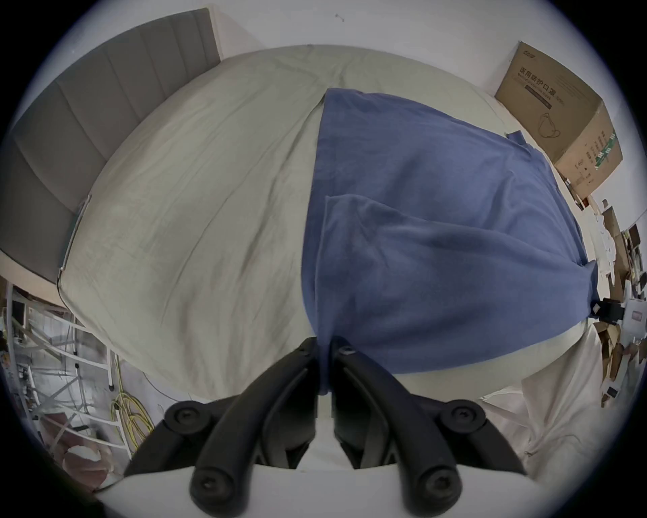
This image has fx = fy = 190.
(1) Check whether the distance from the camera to the point at (465, 230) exceeds 10 in.
[A] Yes
[B] No
Solution: [B]
(2) What depth would a depth sensor at the camera report for the point at (324, 372)?
[A] 6.2 in
[B] 3.5 in
Solution: [B]
(3) How much distance separates the camera from the point at (283, 305)?
[A] 8.7 in
[B] 4.9 in
[C] 2.8 in
[D] 1.6 in
Solution: [B]
